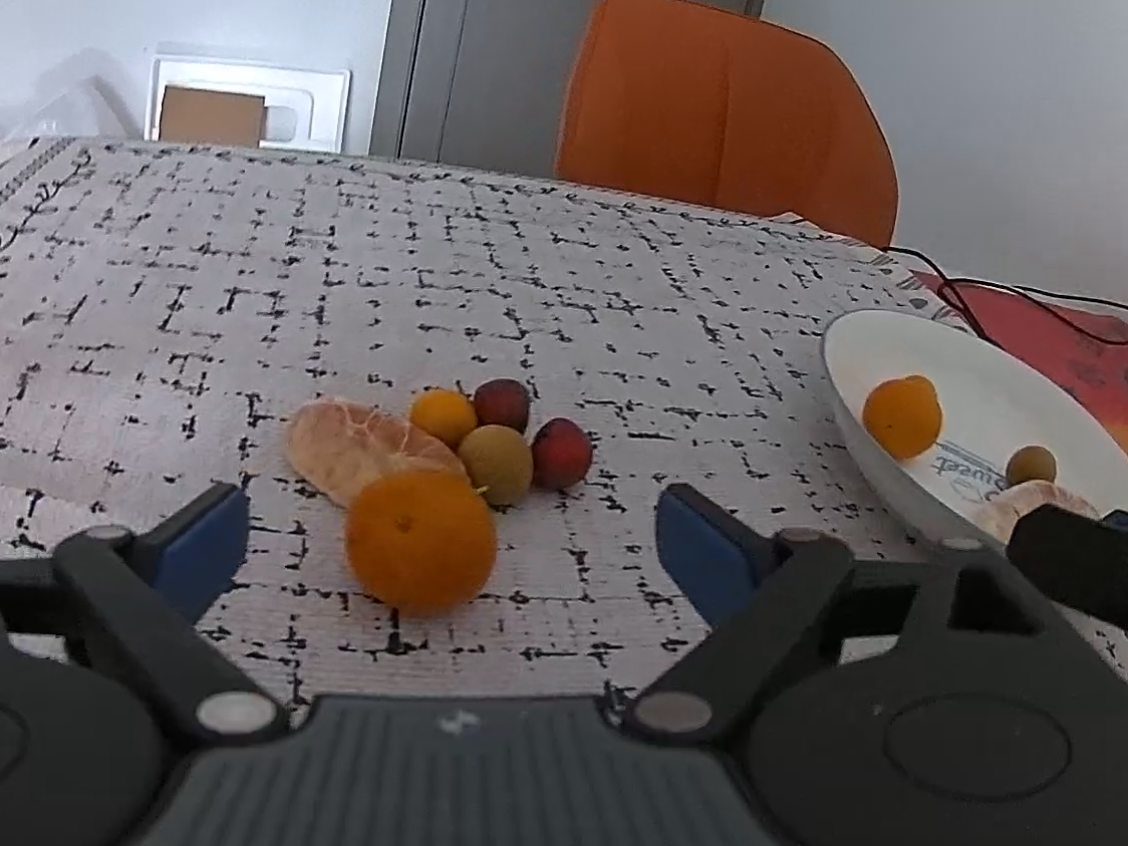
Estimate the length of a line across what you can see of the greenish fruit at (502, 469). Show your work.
Real size: about 2.8 cm
Edge pixels: (481, 427), (518, 500)
Size in pixels = sqrt((518 - 481)^2 + (500 - 427)^2) = 82 px
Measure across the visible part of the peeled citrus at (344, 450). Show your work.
Real size: about 4.7 cm
Edge pixels: (289, 462), (427, 434)
Size in pixels = sqrt((427 - 289)^2 + (462 - 434)^2) = 141 px
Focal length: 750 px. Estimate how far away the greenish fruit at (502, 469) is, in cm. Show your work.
Depth = focal length * real size / size in pixels = 750 * 2.8 / 82 = 25.6 cm
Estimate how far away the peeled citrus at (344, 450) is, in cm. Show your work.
Depth = focal length * real size / size in pixels = 750 * 4.7 / 141 = 25.0 cm
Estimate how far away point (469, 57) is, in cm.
162.9
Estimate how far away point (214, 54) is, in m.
1.569
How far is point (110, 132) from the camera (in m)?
1.454
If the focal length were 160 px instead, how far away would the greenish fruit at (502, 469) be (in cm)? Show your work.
Depth = focal length * real size / size in pixels = 160 * 2.8 / 82 = 5.5 cm
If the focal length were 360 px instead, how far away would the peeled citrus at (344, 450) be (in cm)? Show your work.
Depth = focal length * real size / size in pixels = 360 * 4.7 / 141 = 12.0 cm
